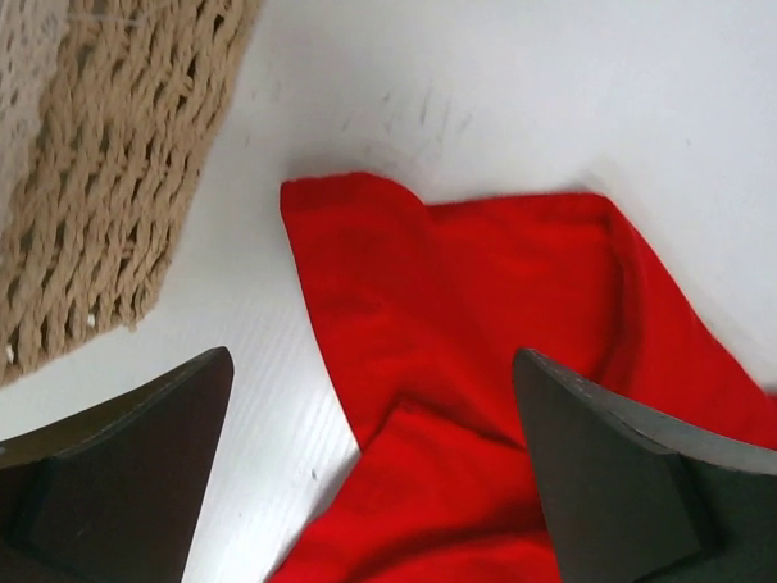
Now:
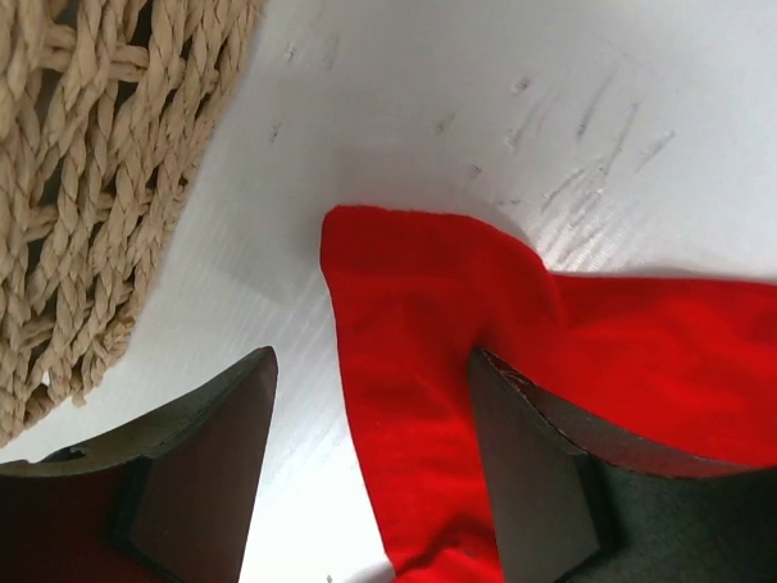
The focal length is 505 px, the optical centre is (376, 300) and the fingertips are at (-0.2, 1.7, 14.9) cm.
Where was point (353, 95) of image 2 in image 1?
[291, 114]
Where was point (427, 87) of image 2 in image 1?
[333, 105]
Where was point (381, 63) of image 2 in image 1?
[305, 95]
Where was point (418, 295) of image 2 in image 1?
[345, 227]
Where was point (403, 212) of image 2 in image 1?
[328, 177]
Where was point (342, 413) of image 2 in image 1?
[308, 319]
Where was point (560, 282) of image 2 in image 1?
[431, 208]
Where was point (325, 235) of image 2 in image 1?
[282, 199]
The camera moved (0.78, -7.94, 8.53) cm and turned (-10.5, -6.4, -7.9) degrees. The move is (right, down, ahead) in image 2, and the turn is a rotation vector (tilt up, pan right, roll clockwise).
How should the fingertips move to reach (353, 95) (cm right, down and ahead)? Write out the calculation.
Match in image 1: (291, 114)
Lens distortion: small
With the camera's turn undone = (291, 114) rotated by (10.5, 6.4, 7.9) degrees = (378, -4)
Shift in y = -4 - 95 = -99 px
Pixels from centre = -4 - 300 = -304 px
Depth = (focal length * move down - pixels from centre * move ahead) / shift = (505 * (-7.94) - (-304) * 8.53) / (-99) = (-4009.7 - (-2593.12)) / (-99) = -1416.58 / (-99) = 14.3 cm
Right of the camera = (x - centre x) * depth / focal length = (353 - 376) * 14.3 / 505 = -0.7 cm
Down from the camera = (y - centre y) * depth / focal length = (95 - 300) * 14.3 / 505 = -5.8 cm
Offset = (right, down, depth) - fingertips = (-0.7, -5.8, 14.3) - (-0.2, 1.7, 14.9) = (-0.5, -7.5, -0.6) cm
Between the fingers? no
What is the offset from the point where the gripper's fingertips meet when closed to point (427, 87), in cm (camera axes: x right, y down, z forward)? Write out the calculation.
Match in image 1: (333, 105)
Lens distortion: small
With the camera's turn undone = (333, 105) rotated by (10.5, 6.4, 7.9) degrees = (425, -11)
Shift in y = -11 - 87 = -98 px
Pixels from centre = -11 - 300 = -311 px
Depth = (focal length * move down - pixels from centre * move ahead) / shift = (505 * (-7.94) - (-311) * 8.53) / (-98) = (-4009.7 - (-2652.83)) / (-98) = -1356.87 / (-98) = 13.8 cm
Right of the camera = (x - centre x) * depth / focal length = (427 - 376) * 13.8 / 505 = 1.4 cm
Down from the camera = (y - centre y) * depth / focal length = (87 - 300) * 13.8 / 505 = -5.8 cm
Offset = (right, down, depth) - fingertips = (1.4, -5.8, 13.8) - (-0.2, 1.7, 14.9) = (1.6, -7.5, -1.1) cm
Between the fingers? no
